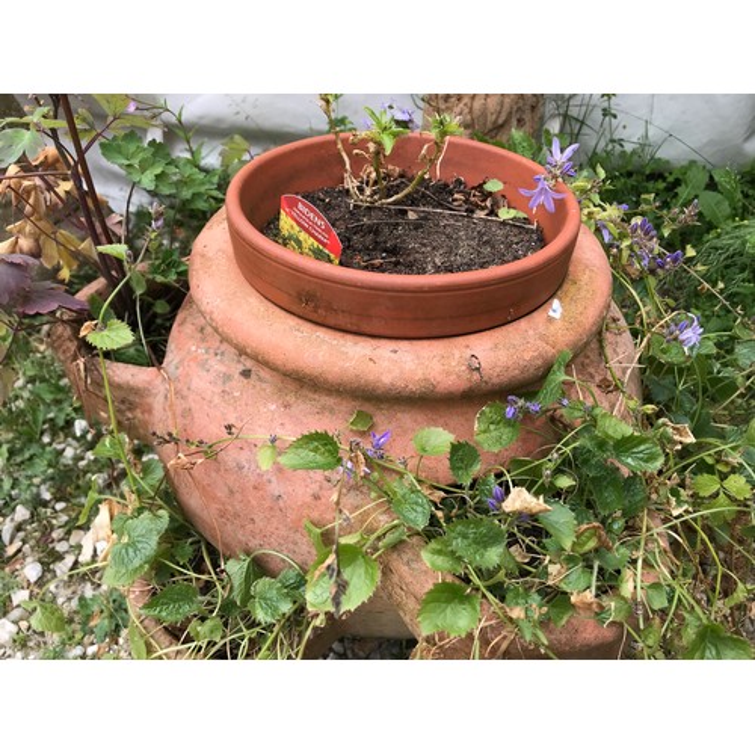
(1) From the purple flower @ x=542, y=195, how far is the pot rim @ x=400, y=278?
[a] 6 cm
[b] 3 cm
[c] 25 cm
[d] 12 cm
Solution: [d]
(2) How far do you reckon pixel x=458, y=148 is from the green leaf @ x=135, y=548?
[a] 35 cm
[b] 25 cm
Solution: [a]
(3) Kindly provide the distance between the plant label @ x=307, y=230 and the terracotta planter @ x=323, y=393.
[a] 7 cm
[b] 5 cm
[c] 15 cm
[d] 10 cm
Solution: [d]
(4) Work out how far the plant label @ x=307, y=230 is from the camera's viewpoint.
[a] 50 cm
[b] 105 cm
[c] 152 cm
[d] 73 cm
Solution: [d]
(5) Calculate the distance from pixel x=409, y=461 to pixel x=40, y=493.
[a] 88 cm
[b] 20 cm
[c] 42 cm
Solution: [c]
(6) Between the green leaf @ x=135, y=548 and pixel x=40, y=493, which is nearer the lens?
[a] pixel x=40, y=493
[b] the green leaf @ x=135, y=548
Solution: [b]
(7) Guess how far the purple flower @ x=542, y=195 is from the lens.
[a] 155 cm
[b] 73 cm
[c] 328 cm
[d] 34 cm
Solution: [b]
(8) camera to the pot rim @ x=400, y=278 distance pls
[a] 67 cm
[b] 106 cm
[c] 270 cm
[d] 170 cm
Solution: [a]
